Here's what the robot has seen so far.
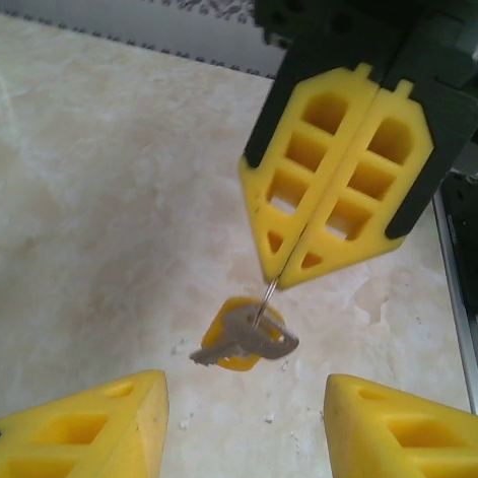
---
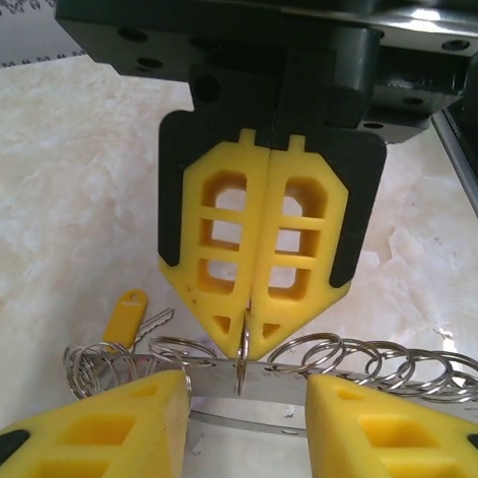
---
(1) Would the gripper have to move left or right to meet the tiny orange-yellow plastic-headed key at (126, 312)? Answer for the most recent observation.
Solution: left
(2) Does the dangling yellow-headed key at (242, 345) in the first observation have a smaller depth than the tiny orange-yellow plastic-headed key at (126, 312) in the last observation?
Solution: yes
